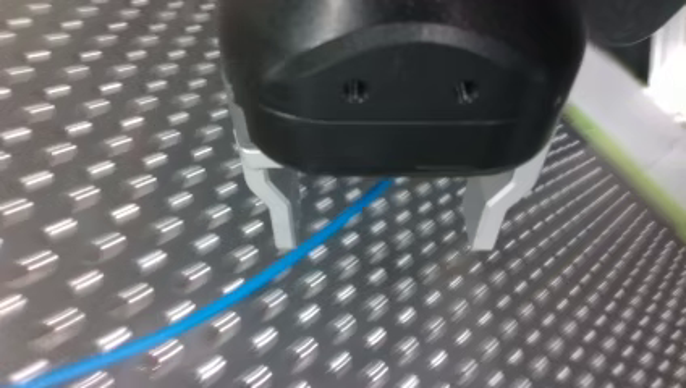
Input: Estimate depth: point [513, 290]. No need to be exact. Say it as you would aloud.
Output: Twenty-eight centimetres
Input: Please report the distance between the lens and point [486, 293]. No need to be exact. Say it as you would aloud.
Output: Twenty-seven centimetres
